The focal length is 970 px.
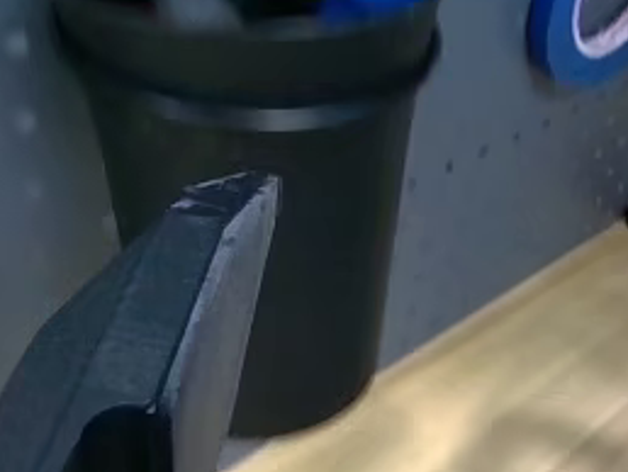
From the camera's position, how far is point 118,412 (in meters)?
0.083

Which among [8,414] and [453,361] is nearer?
[8,414]

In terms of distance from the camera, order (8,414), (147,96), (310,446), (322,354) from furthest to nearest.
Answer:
(310,446) → (322,354) → (147,96) → (8,414)

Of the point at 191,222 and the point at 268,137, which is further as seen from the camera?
the point at 268,137

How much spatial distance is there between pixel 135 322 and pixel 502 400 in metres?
0.452

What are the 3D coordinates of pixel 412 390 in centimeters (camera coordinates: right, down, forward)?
(5.3, 8.4, 52.4)

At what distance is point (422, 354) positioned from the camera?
54.1 centimetres

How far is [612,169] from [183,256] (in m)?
0.510

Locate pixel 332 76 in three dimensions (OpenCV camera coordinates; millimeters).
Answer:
(3, -30, 183)

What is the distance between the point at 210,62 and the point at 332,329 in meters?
0.081

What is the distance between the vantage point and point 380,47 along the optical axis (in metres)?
0.184

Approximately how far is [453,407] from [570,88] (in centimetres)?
18.1

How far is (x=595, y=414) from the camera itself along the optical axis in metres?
0.509

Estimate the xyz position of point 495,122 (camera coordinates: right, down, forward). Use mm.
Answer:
(83, -52, 437)

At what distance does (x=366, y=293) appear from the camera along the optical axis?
23.6 centimetres

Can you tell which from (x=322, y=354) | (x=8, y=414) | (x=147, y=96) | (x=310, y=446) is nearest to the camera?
(x=8, y=414)

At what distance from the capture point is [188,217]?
109 mm

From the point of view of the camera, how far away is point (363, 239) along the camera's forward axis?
0.219m

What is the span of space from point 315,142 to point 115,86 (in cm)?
3.8

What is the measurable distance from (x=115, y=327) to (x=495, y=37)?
338mm

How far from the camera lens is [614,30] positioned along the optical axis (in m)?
0.455

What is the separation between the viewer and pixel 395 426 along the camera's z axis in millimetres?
507

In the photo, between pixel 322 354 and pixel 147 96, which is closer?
pixel 147 96
